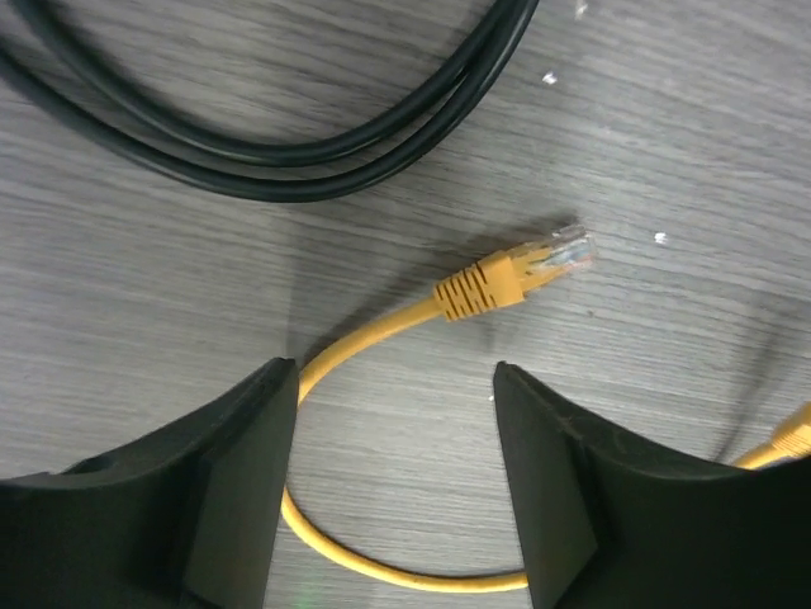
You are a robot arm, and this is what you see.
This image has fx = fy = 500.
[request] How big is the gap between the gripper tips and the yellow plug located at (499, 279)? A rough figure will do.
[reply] approximately 0.04 meters
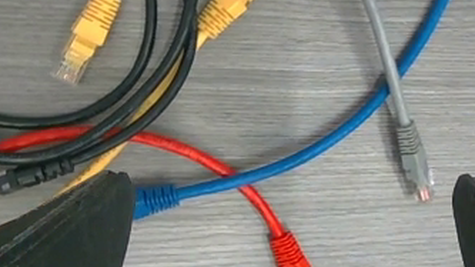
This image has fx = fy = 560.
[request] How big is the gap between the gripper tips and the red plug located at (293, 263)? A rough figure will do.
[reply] approximately 0.13 meters
